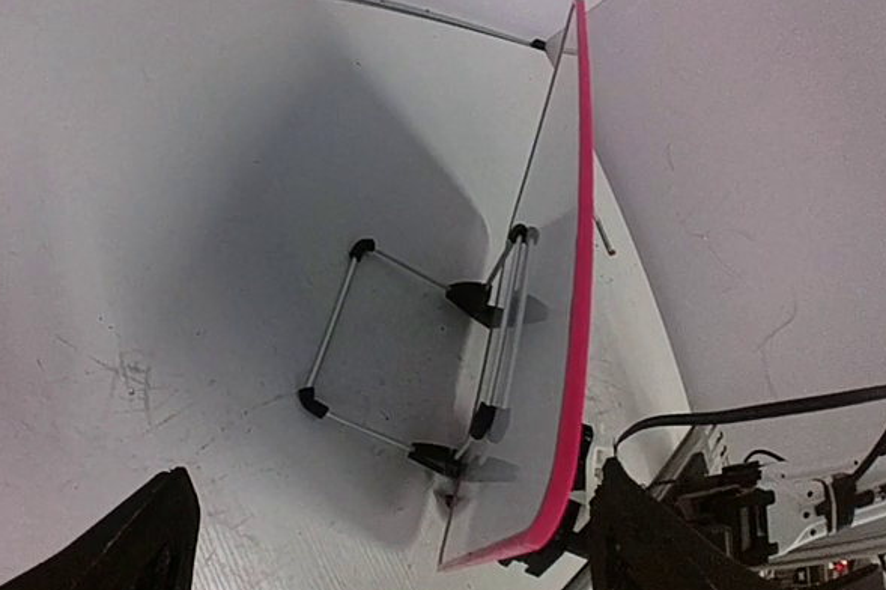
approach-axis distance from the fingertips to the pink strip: 23 mm
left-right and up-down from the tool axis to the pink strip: right by 41 mm, then down by 57 mm
